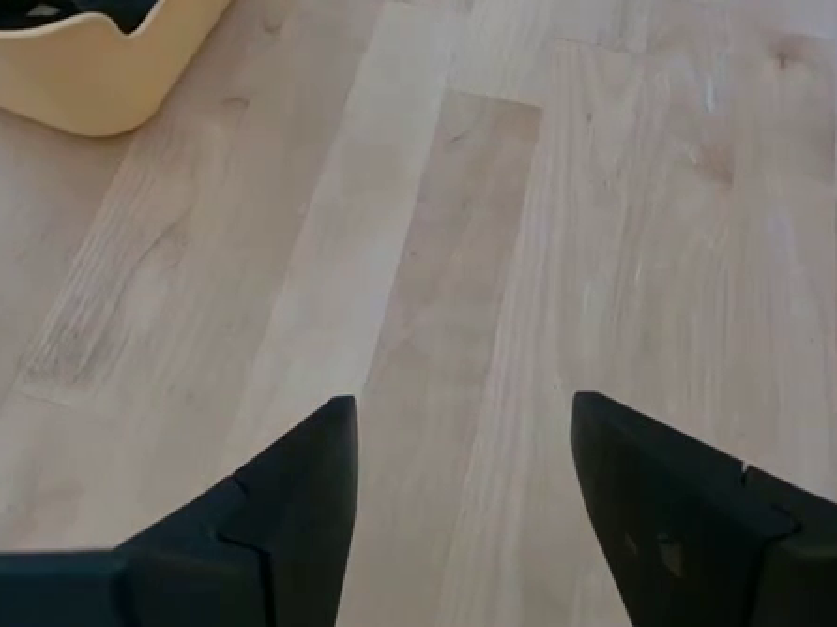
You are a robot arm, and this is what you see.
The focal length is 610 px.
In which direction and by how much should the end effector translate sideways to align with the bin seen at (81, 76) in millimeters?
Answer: It's 139 mm left.
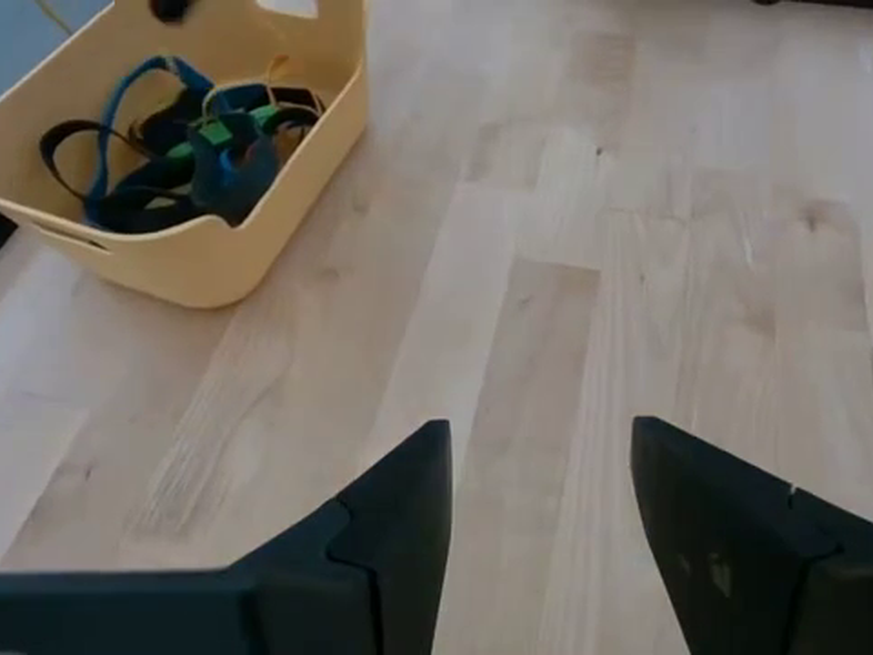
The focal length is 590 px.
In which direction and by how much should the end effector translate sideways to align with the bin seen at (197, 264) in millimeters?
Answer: It's 143 mm left.
